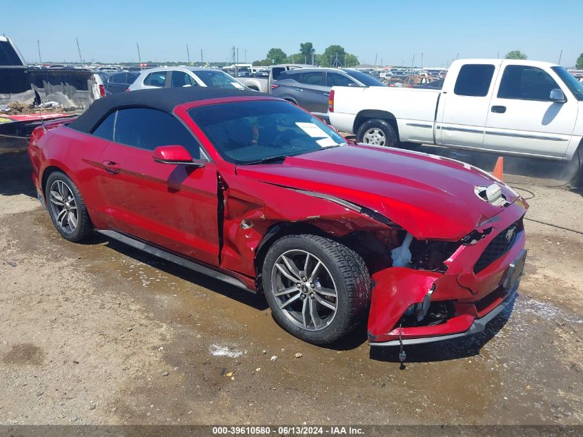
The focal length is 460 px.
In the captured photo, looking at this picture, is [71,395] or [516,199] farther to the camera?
[516,199]

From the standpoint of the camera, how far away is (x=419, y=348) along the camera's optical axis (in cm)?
322

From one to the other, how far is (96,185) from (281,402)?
2.74m

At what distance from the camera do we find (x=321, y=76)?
12.1 m

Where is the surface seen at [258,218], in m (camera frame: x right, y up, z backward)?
(-0.23, 0.00, -3.18)

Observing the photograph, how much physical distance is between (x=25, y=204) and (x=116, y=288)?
10.6 ft

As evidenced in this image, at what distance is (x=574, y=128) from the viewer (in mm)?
7359

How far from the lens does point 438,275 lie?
2693 millimetres

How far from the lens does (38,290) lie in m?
4.02

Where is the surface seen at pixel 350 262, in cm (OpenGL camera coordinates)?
(36, -27, -287)

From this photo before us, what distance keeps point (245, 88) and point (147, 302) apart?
29.5 ft

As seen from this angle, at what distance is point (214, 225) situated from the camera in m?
3.44

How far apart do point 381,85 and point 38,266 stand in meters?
8.66

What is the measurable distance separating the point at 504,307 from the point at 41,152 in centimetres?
463

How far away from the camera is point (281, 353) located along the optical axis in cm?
315

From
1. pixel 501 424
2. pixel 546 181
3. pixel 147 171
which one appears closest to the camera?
pixel 501 424

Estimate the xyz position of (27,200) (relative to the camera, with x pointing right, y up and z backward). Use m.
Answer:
(-3.73, 0.25, -6.57)

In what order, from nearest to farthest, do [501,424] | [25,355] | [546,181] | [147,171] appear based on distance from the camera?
[501,424] → [25,355] → [147,171] → [546,181]

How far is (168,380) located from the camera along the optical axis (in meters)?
2.89

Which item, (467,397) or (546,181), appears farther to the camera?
(546,181)

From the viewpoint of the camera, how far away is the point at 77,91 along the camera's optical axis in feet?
26.9

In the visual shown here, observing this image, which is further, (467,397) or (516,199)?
(516,199)

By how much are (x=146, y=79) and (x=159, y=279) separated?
30.2 ft
